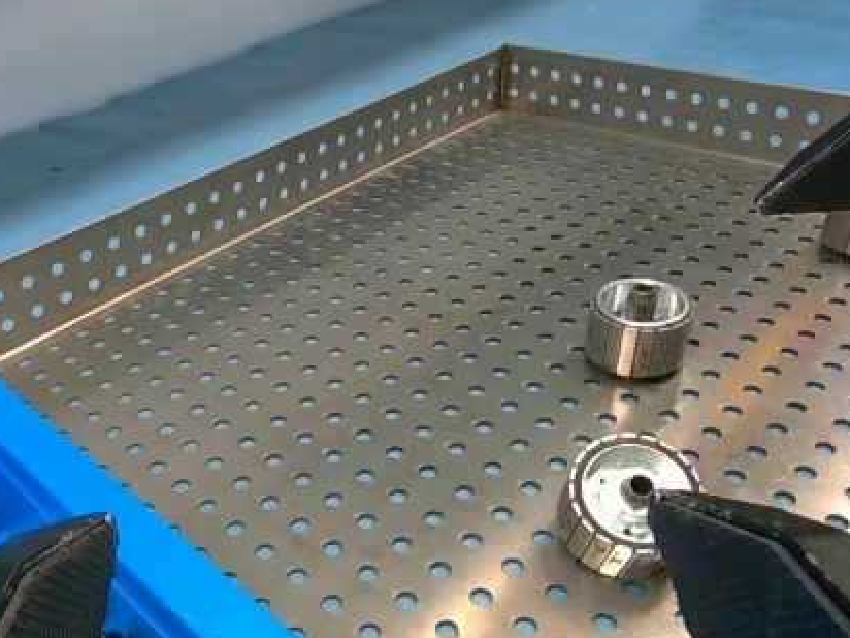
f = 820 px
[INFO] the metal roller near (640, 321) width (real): 35 millimetres
